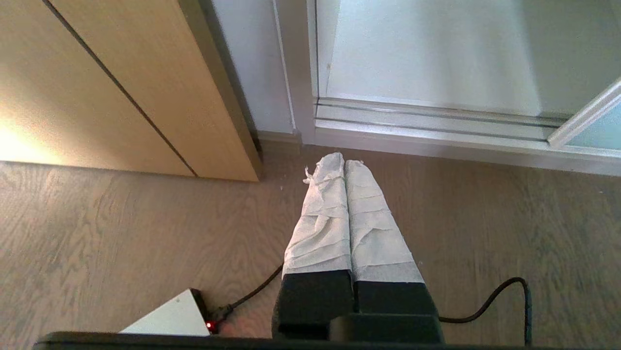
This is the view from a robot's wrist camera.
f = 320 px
Of the spot at pixel (474, 82) and the spot at pixel (214, 69), which sits deeper in the scene? Use a full sentence. Of the spot at pixel (474, 82) and the spot at pixel (214, 69), the more remote from the camera is the spot at pixel (474, 82).
What's the z-distance of the floor at (121, 234) from the camera? No need to be exact. Use a full sentence. The distance between the lens and the floor at (121, 234) is 0.71m.
hey which is further back, the spot at pixel (225, 92) or the spot at pixel (478, 267)
Use a full sentence. Of the spot at pixel (225, 92) and the spot at pixel (478, 267), the more remote from the camera is the spot at pixel (478, 267).
Is the spot at pixel (113, 305) or the spot at pixel (73, 176) the nearer one? Use a full sentence. Of the spot at pixel (113, 305) and the spot at pixel (73, 176), nearest the camera position is the spot at pixel (113, 305).
does the spot at pixel (265, 204) sit further than 0.4m away from the lens Yep.
Checking: how far is the spot at pixel (73, 176) from the floor at (121, 234)? No need to be exact. Use a full sentence. A string stretched from the spot at pixel (73, 176) to the floor at (121, 234) would measure 0.21m.
